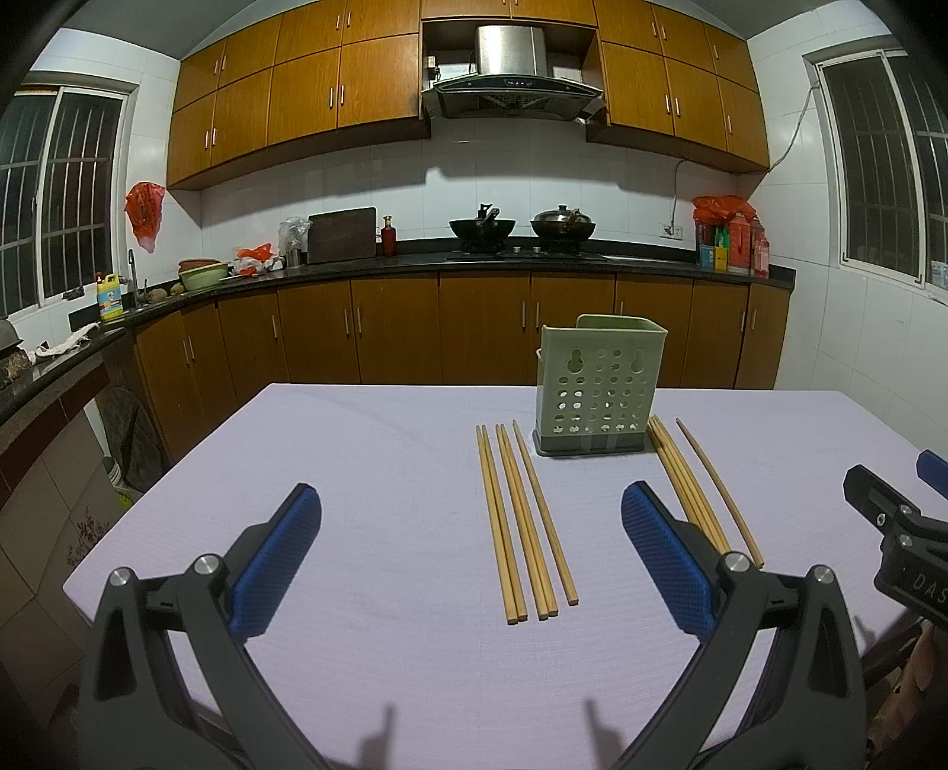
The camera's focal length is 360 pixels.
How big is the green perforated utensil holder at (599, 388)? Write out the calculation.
Physical size ≈ 16.3 cm
Edge pixels: (595, 454), (604, 314)
Size in the image = √((604 − 595)² + (454 − 314)²) = 140 px
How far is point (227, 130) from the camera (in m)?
1.30
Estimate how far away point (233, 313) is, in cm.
150.3
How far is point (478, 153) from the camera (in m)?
1.75
